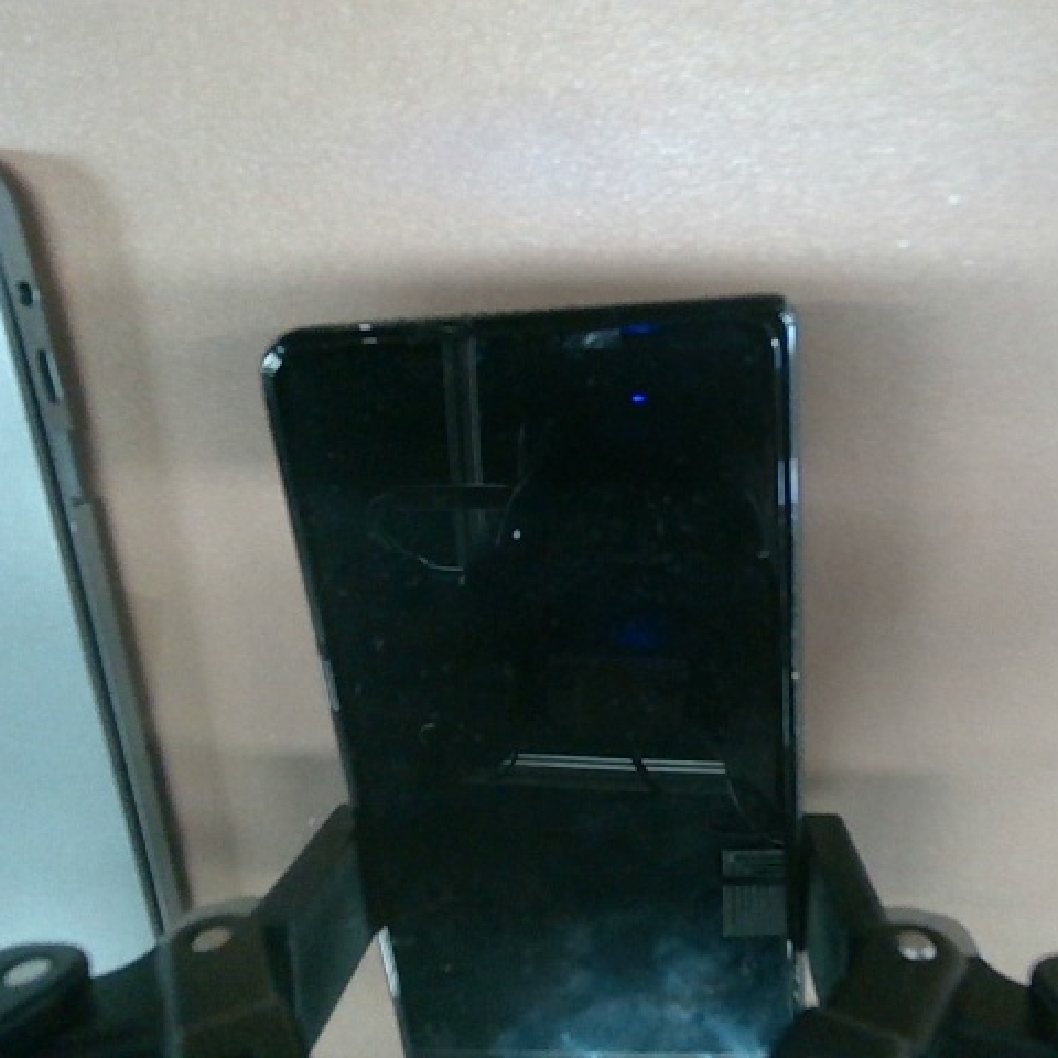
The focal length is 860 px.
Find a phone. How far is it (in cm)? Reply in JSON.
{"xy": [543, 501], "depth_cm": 11.4}
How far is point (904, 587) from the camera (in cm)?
14.0
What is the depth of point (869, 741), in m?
0.15
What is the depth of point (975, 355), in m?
0.13
